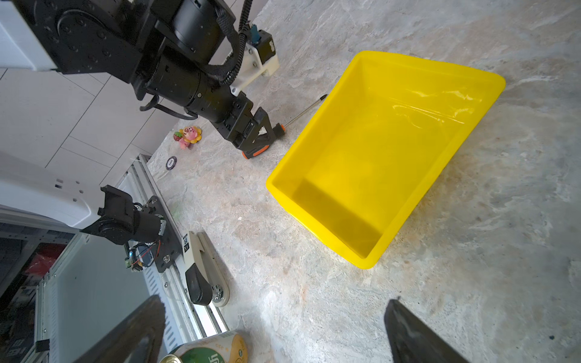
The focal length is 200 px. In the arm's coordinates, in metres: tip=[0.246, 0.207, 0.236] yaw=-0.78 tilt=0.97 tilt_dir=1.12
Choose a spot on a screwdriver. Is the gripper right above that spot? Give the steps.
Screwdriver: at (309, 107)
Where the gripper would land: (351, 293)
Error right in the picture ≈ -0.034 m
Error up in the picture ≈ 0.323 m
Picture right, in the arm's axes = (cos(yaw), sin(yaw)) = (cos(-0.78), sin(-0.78)) = (0.711, -0.703)
Picture up, in the arm's axes = (-sin(yaw), cos(yaw)) = (0.703, 0.711)
Move = error right * picture right + error up * picture up = -0.034 * (0.711, -0.703) + 0.323 * (0.703, 0.711) = (0.203, 0.254) m
New position = tip + move = (0.246, 0.207) + (0.203, 0.254) = (0.449, 0.461) m
Distance to move = sqrt(0.203^2 + 0.254^2) = 0.325 m
Lined up (within 0.02 m)? 0.325 >= 0.02, so no
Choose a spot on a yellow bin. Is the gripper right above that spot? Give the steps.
Yellow bin: at (404, 107)
Where the gripper would land: (351, 293)
Error right in the picture ≈ 0.120 m
Error up in the picture ≈ 0.247 m
Picture right, in the arm's axes = (cos(yaw), sin(yaw)) = (cos(-0.78), sin(-0.78)) = (0.711, -0.703)
Picture up, in the arm's axes = (-sin(yaw), cos(yaw)) = (0.703, 0.711)
Move = error right * picture right + error up * picture up = 0.120 * (0.711, -0.703) + 0.247 * (0.703, 0.711) = (0.259, 0.091) m
New position = tip + move = (0.246, 0.207) + (0.259, 0.091) = (0.505, 0.298) m
Distance to move = sqrt(0.259^2 + 0.091^2) = 0.275 m
Lined up (within 0.02 m)? 0.275 >= 0.02, so no
